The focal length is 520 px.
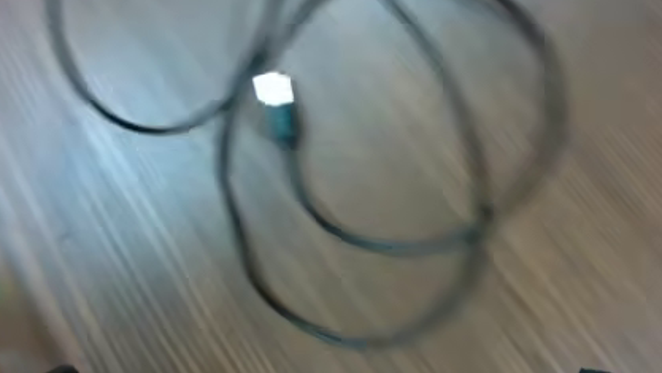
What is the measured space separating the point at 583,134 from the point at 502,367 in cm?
10.8

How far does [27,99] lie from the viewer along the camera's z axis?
0.319 meters

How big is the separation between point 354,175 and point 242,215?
0.065 meters

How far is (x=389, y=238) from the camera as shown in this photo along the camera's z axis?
24.3 cm

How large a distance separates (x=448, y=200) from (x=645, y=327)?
9.6 cm

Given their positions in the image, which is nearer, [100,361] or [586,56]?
[586,56]

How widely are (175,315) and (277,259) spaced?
0.242 ft

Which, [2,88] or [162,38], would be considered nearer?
[162,38]

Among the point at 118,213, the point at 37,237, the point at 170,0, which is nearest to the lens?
the point at 170,0

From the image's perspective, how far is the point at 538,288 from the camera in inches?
8.70

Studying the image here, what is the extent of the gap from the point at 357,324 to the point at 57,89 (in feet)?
0.736

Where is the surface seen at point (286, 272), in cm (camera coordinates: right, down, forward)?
(-2.3, 4.4, 26.3)

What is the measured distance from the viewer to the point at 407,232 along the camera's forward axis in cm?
24.0

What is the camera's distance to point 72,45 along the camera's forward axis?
0.305 m

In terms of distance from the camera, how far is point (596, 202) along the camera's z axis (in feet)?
0.694

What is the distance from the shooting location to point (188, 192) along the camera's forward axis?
0.924 feet

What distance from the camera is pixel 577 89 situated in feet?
0.696

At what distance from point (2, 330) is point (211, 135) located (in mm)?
210

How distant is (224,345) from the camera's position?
0.279 meters

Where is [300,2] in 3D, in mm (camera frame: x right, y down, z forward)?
(-14, -89, 253)

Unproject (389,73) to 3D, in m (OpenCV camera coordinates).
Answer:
(0.027, -0.052, 0.239)

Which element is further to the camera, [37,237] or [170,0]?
[37,237]

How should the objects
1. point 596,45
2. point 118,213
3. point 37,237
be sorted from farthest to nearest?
point 37,237, point 118,213, point 596,45
